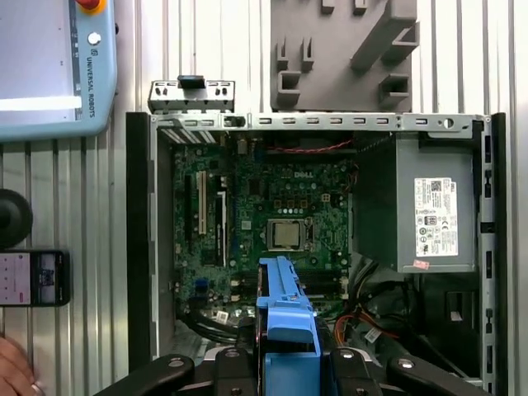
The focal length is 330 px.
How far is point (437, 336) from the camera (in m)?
0.411
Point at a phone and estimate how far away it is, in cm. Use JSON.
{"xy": [34, 275], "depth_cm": 44.9}
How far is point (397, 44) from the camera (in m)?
0.434
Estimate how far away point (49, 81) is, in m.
0.431
